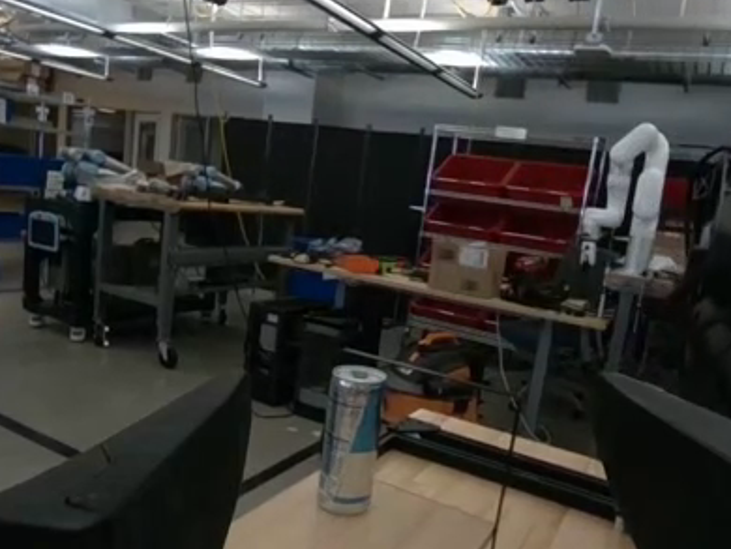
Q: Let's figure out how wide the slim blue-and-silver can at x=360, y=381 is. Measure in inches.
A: about 2.0 inches
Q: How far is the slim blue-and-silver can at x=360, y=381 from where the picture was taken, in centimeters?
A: about 56.1 centimeters
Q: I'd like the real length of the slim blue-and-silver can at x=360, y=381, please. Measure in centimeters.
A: about 14.1 centimeters
